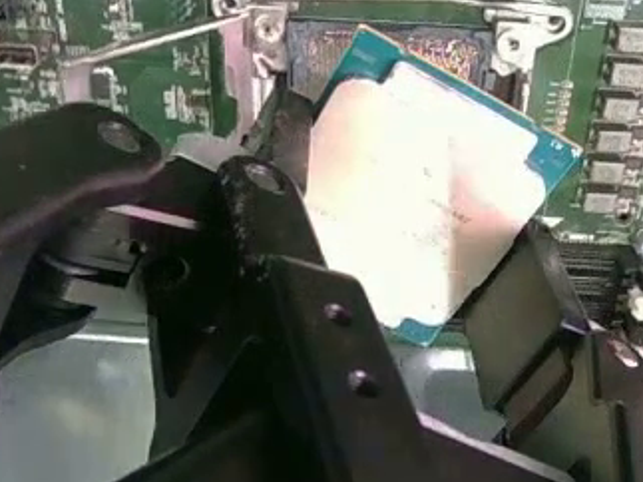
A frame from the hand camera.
* **front-most of the point at (18,226), the point at (526,190):** The point at (18,226).
* **depth excess of the point at (138,30) over the point at (357,62):** 105 mm.
* **depth diff the point at (498,283) - the point at (24,247):** 63 mm.
* **camera depth of the point at (319,291):** 90 mm.
* **line length the point at (319,291) to the point at (18,226):** 33 mm.
